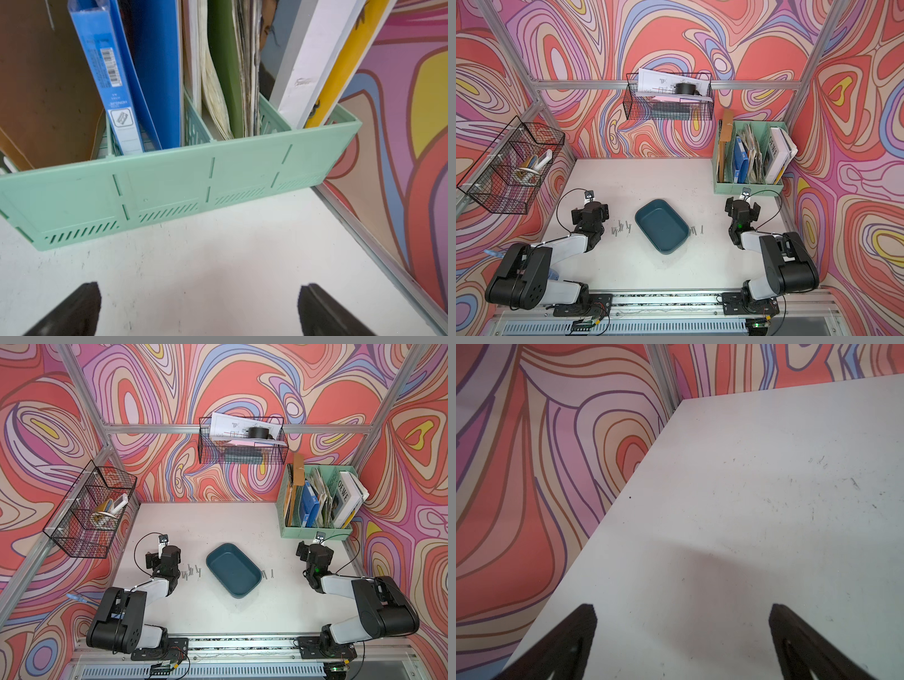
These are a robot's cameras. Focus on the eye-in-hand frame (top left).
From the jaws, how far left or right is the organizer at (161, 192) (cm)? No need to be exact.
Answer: left: 4 cm
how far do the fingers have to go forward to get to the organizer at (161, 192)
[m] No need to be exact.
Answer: about 0.10 m
